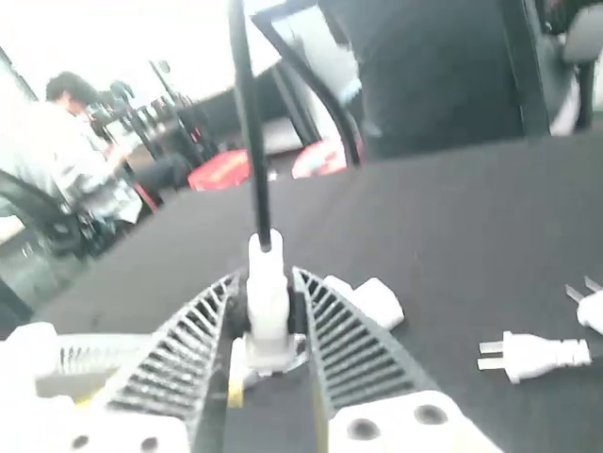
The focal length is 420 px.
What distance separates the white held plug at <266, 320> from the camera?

It's about 4.6 in away.

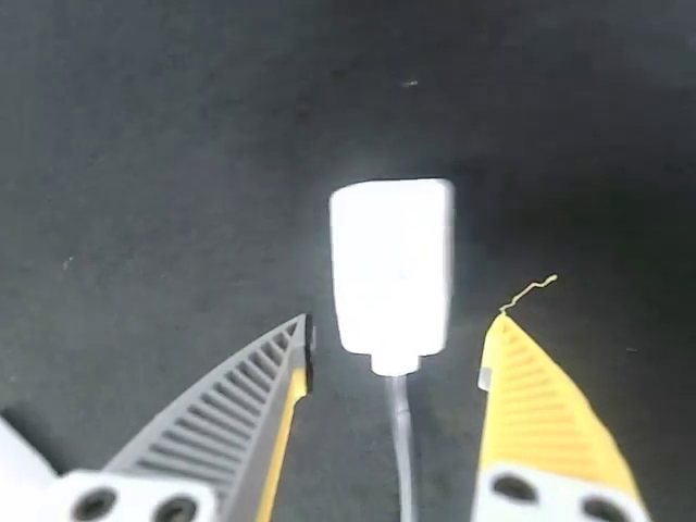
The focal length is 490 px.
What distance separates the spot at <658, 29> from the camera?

It's about 5.4 in away.

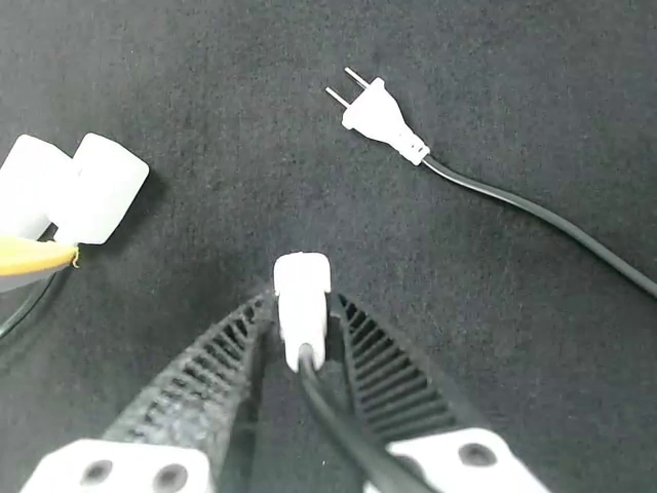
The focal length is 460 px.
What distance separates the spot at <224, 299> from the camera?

It's about 8.5 in away.

